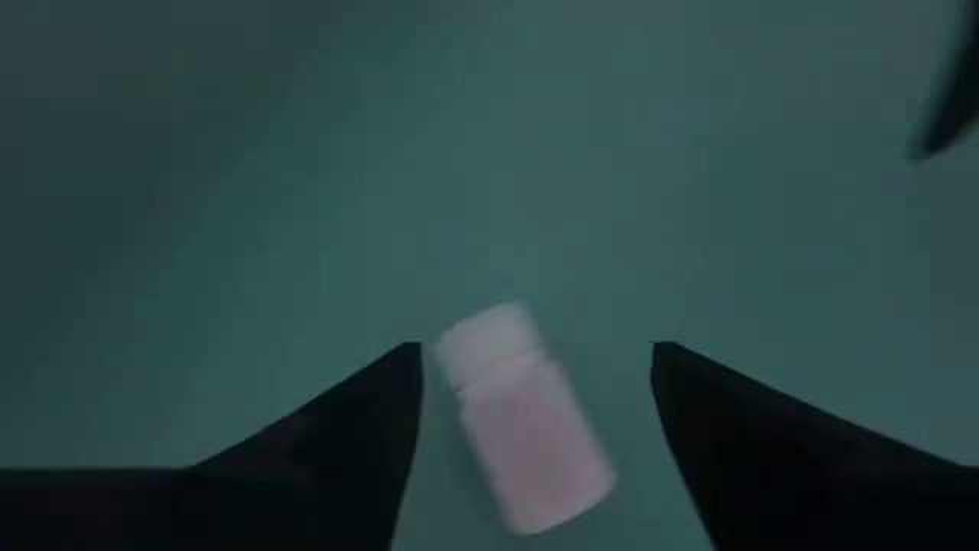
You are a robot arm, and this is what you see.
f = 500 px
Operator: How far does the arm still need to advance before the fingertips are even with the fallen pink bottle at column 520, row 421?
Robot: Looks like 2.5 centimeters.
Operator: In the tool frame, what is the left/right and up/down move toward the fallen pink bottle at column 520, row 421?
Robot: Shift 0.2 centimeters to the left and 3.3 centimeters down.
